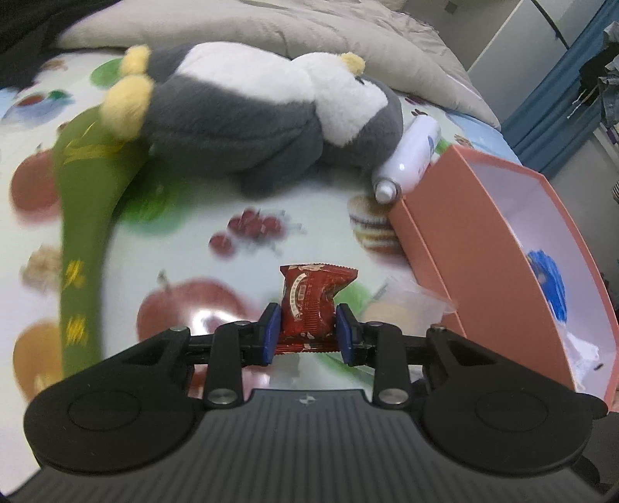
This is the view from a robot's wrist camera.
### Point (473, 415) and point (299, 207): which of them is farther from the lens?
point (299, 207)

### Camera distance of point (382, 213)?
33.5cm

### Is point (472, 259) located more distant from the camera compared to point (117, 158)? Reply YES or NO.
YES

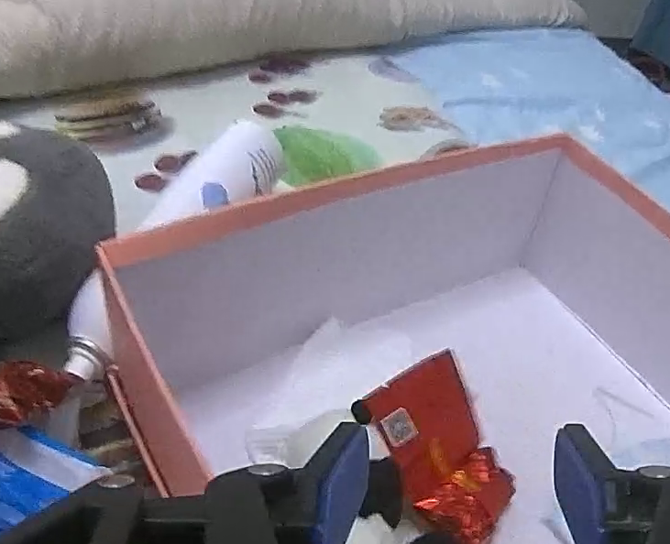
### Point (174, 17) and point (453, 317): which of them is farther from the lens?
point (174, 17)

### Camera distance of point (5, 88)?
52.7cm

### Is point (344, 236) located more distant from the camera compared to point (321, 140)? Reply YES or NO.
NO

